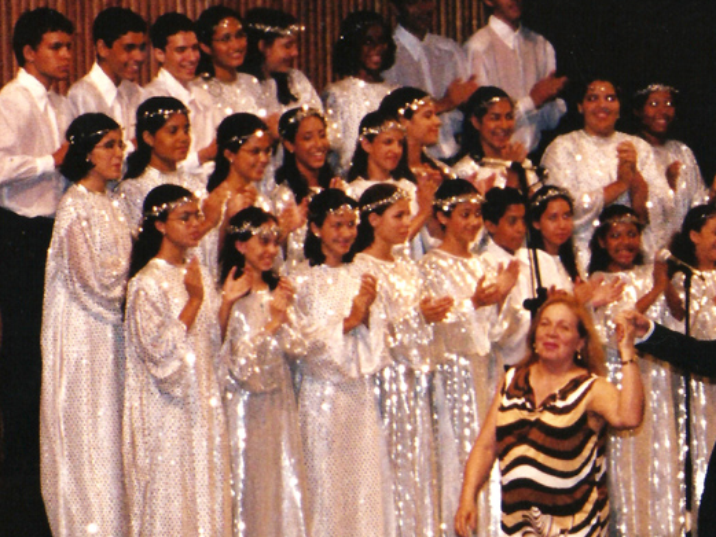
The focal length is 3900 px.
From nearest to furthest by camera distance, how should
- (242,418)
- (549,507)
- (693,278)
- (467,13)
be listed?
(549,507), (242,418), (693,278), (467,13)

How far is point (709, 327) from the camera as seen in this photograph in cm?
1739

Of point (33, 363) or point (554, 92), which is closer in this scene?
point (33, 363)

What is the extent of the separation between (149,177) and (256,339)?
3.11 feet

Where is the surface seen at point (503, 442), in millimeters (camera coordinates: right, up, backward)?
(458, -549, -12244)

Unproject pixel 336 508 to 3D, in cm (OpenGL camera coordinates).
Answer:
(-8, -90, -1454)

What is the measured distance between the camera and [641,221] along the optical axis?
17.0m

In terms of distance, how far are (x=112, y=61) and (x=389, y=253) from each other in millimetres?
1469

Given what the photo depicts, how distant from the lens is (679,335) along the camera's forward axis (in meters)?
13.2

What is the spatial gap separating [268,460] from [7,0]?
3100mm

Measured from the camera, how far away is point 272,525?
47.3 ft

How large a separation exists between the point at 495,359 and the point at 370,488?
1.47m

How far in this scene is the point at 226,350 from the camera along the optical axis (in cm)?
1422

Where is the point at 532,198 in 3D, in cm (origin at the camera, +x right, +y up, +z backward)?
(74, 30, -1643)

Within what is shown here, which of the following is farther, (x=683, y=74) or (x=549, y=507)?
(x=683, y=74)

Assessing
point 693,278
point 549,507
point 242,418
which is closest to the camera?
point 549,507

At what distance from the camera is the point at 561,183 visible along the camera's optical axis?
17.9 m

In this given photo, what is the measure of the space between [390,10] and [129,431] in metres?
6.66

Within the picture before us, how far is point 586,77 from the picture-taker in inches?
816

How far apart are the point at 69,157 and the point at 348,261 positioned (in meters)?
1.27

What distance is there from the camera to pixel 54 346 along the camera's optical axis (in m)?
14.3

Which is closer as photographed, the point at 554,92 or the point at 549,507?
the point at 549,507

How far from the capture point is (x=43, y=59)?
15286 millimetres
